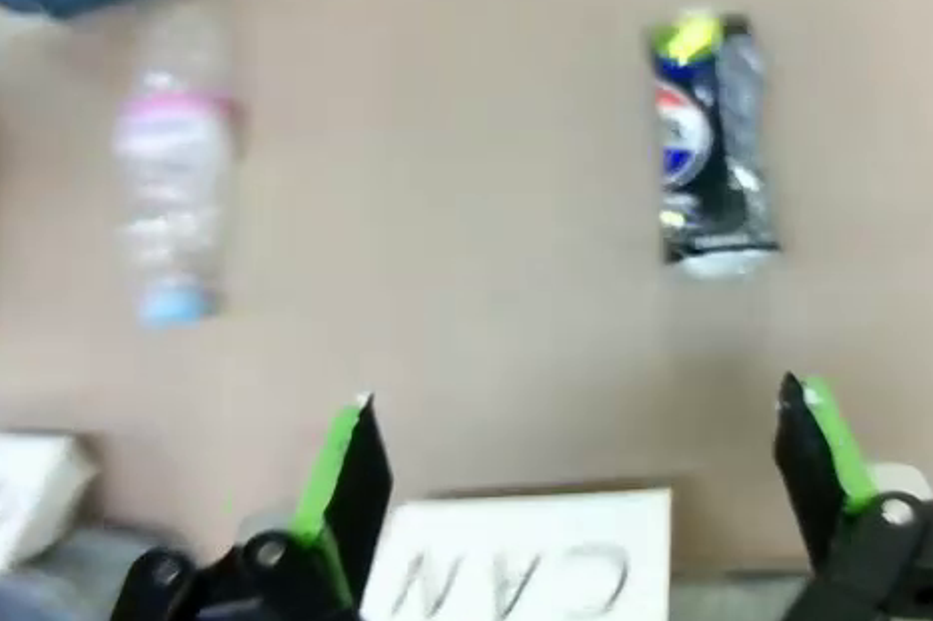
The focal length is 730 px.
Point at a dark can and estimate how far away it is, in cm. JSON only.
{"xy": [716, 146], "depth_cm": 29.6}
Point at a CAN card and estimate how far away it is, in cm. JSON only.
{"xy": [514, 588], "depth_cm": 27.0}
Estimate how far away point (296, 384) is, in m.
0.361
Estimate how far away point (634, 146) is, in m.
0.343
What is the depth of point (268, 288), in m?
0.369
